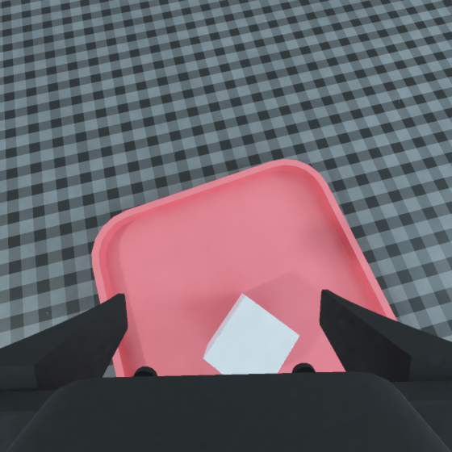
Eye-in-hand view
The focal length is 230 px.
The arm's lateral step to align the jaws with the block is 18 mm right.
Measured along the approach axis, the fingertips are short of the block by 40 mm.
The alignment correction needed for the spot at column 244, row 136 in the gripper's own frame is 23 mm right and 105 mm up.
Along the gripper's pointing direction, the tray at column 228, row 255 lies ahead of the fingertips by 103 mm.
